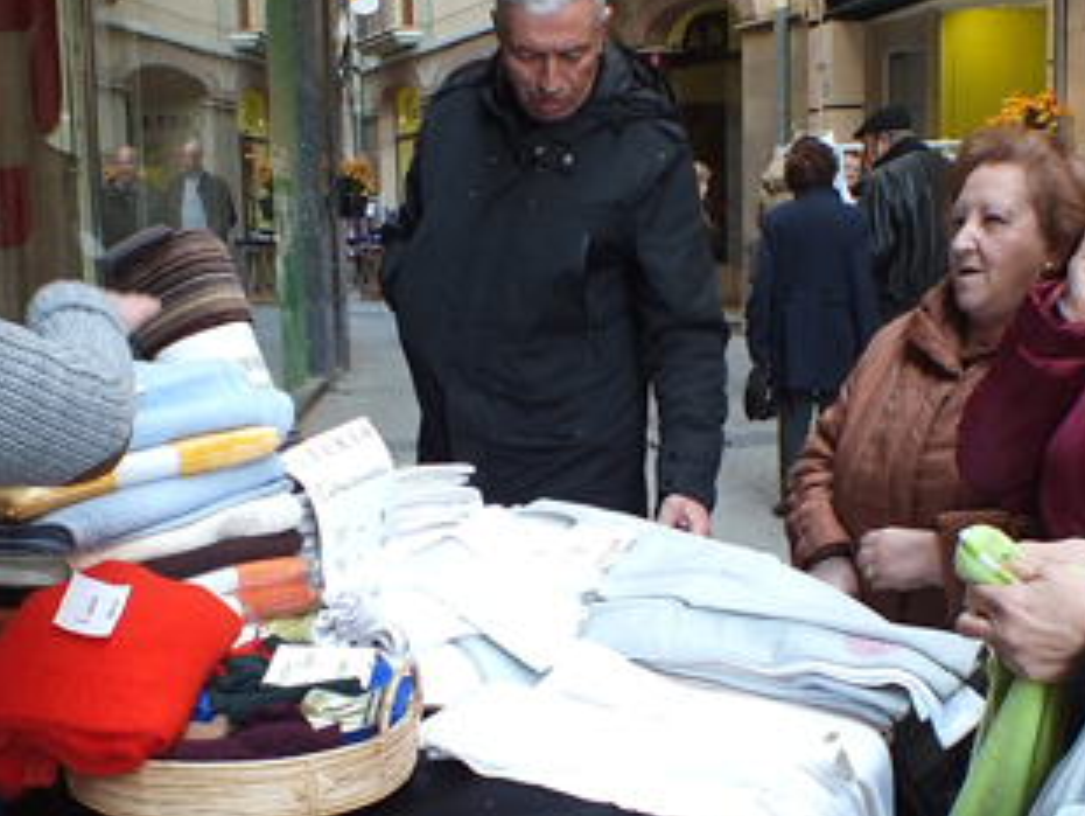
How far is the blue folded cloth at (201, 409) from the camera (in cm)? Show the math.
Endpoints: (136, 408), (293, 403)
Physical size ≈ 19.9 cm
Apparent size = √((293 − 136)² + (408 − 403)²) = 157 px
Focal length ≈ 1660 px
Depth = focal length × physical size / apparent size = 1660 × 19.9 / 157 = 210.4 cm
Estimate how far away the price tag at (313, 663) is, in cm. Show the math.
Endpoints: (268, 664), (373, 669)
Physical size ≈ 11.7 cm
Apparent size = √((373 − 268)² + (669 − 664)²) = 105 px
Depth = focal length × physical size / apparent size = 1660 × 11.7 / 105 = 185.0 cm
